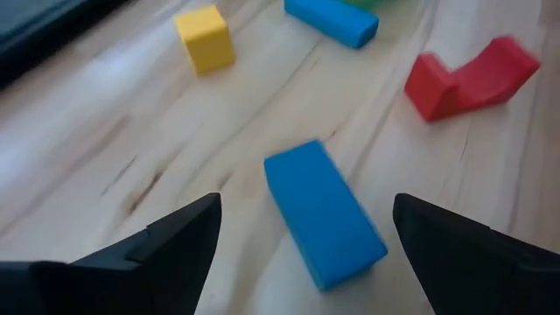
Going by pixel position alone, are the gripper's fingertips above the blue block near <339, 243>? yes
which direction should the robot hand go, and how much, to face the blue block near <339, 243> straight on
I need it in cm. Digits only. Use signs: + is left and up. [-1.2, -1.4]
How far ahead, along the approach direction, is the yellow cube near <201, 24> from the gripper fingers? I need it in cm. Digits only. 10.5
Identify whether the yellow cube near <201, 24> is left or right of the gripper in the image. left
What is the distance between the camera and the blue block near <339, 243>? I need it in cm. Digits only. 11.2
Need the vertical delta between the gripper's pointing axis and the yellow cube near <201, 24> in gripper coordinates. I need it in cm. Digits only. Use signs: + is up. 7.6
